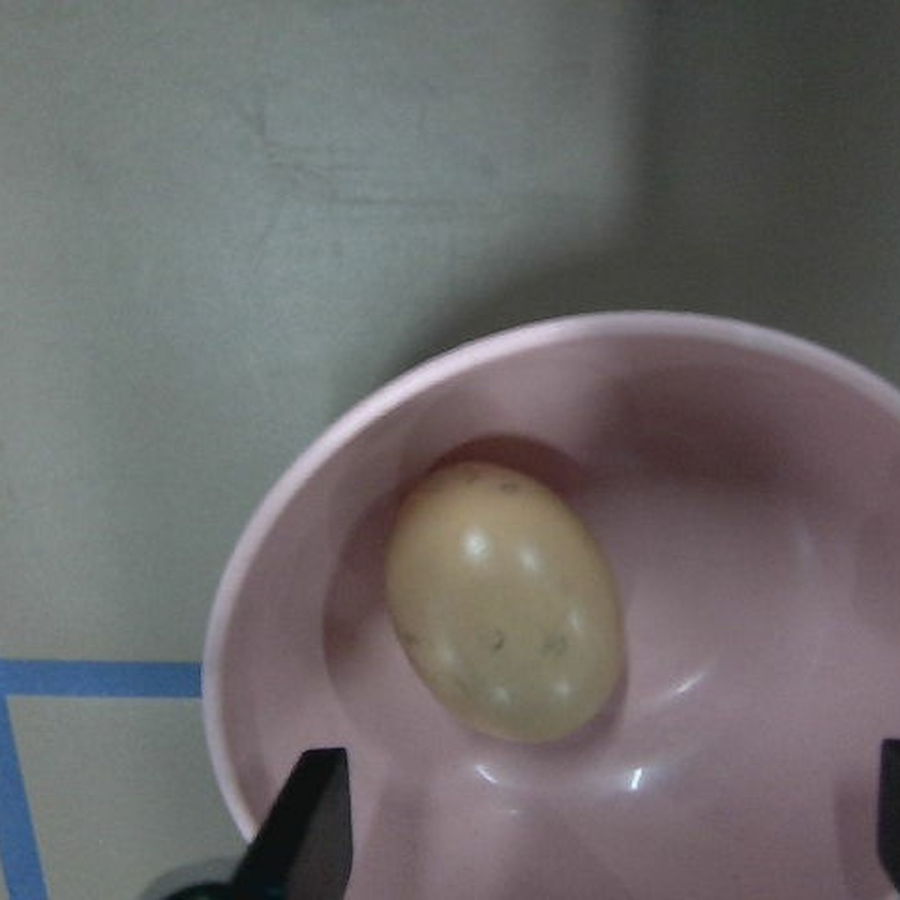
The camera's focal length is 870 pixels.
Operator: In which horizontal direction in the image must the small pink bowl located at <810, 552> be moved to line up with the gripper?
Robot: left
Operator: So in this frame, is the egg off to the left or the right of the gripper?
Robot: left
Operator: With this view, which vertical direction should the gripper go to avoid bumping into the small pink bowl located at <810, 552>?
Robot: down
